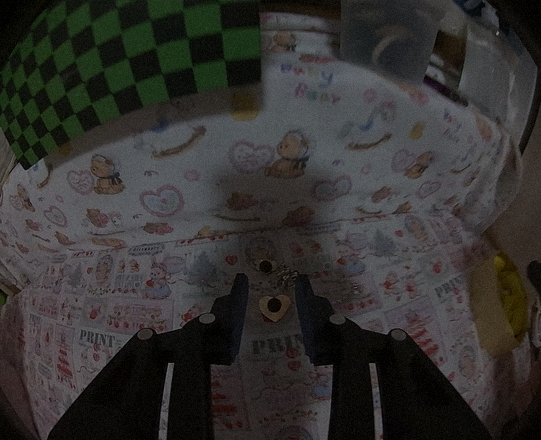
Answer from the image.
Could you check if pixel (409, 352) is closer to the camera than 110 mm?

Yep.

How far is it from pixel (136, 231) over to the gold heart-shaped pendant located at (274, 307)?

About 141 mm.

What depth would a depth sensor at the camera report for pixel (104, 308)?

About 141 mm.

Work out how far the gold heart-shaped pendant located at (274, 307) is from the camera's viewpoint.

About 153 mm.

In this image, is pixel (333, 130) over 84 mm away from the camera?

Yep.

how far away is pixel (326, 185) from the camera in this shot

About 157 mm.

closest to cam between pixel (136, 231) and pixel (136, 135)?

Pixel (136, 135).

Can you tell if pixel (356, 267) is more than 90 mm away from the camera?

Yep.

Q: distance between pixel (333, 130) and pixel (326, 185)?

About 49 mm.

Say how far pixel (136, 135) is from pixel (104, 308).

About 160 mm.

